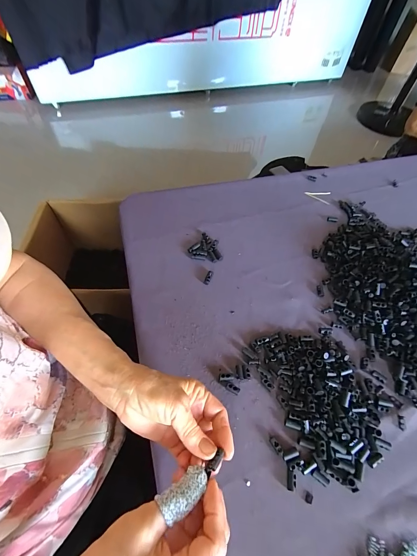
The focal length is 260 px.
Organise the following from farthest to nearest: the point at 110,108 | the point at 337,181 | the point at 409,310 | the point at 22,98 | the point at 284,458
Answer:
the point at 22,98 > the point at 110,108 > the point at 337,181 > the point at 409,310 > the point at 284,458

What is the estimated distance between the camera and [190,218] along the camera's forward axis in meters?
0.510

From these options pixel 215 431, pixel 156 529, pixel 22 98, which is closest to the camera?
pixel 156 529

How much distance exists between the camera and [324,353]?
1.167ft

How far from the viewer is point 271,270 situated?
0.455 m

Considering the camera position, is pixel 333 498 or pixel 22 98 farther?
pixel 22 98

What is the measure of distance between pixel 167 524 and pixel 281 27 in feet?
9.472

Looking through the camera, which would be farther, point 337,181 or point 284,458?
point 337,181

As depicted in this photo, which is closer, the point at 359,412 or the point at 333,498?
the point at 333,498

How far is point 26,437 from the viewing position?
0.798 feet

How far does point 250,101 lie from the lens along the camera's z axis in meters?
2.415

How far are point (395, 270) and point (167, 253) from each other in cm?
36.4

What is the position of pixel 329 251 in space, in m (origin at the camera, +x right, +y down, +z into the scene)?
(0.216, -0.048, 0.468)

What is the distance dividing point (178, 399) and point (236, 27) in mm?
2721

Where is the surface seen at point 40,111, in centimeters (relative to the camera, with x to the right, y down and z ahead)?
(-138.0, -136.5, 214.9)

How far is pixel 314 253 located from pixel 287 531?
0.382 meters

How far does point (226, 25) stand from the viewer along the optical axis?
198.2 centimetres

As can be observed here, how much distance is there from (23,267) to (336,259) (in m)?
0.471

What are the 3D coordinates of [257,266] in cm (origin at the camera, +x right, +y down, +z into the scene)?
(8.6, -2.0, 45.9)

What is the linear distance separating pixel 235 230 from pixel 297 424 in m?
0.332

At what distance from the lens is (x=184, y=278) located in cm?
43.6

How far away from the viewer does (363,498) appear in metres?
0.283

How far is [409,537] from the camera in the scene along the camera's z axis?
0.876 feet
